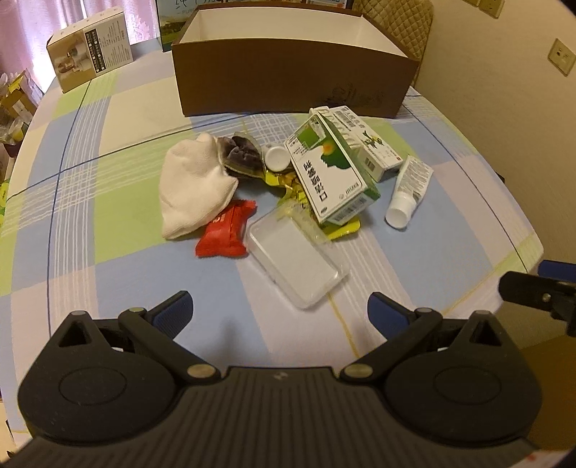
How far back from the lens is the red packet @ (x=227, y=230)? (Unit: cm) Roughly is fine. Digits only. 24
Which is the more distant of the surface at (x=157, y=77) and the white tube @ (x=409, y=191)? surface at (x=157, y=77)
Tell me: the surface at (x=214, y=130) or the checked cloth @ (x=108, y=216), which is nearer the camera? checked cloth @ (x=108, y=216)
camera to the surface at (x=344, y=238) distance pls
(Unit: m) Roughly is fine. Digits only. 0.27
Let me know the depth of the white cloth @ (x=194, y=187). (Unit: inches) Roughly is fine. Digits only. 9
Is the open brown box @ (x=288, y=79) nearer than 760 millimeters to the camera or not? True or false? true
